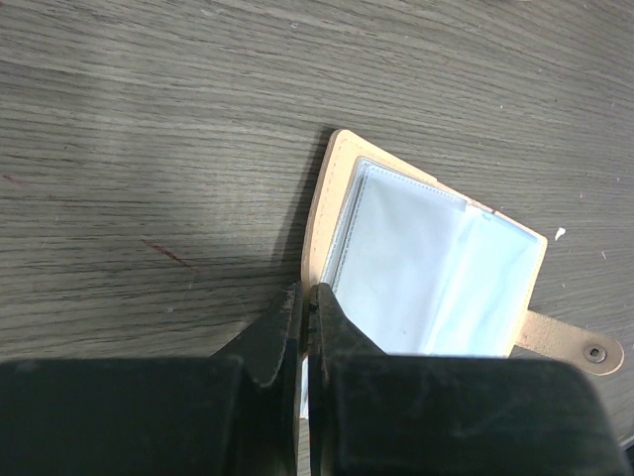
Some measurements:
Q1. What's the depth of the spot at 178,147 in this frame? Roughly is fine. Spell it out.
A1. Twelve centimetres.

Q2. What's the depth of the spot at 47,37 in this frame? Roughly is fine. Spell it out.
A2. Ten centimetres.

Q3. What's the depth of the spot at 51,61 in this frame? Roughly is fine. Spell it out.
A3. Ten centimetres.

Q4. What's the depth of the spot at 141,72 in this frame? Roughly is fine. Spell it out.
A4. Eleven centimetres.

Q5. What's the depth of the spot at 65,51 in this frame? Roughly is fine. Spell it out.
A5. Ten centimetres.

Q6. What's the depth of the spot at 591,62 in this frame? Roughly is fine. Spell it out.
A6. Twenty-three centimetres.

